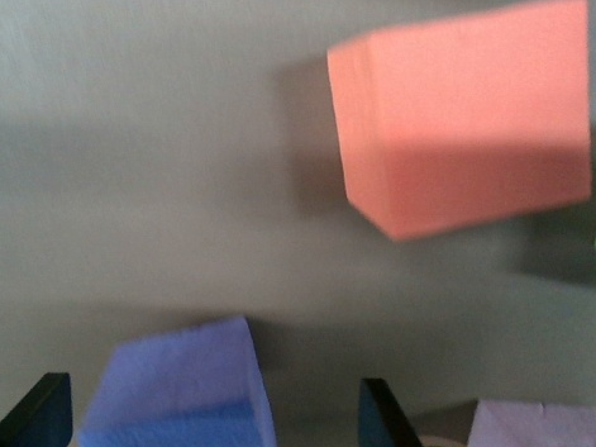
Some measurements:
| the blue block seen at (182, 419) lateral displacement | 1 centimeter left |
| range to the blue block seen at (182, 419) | 16 centimeters |
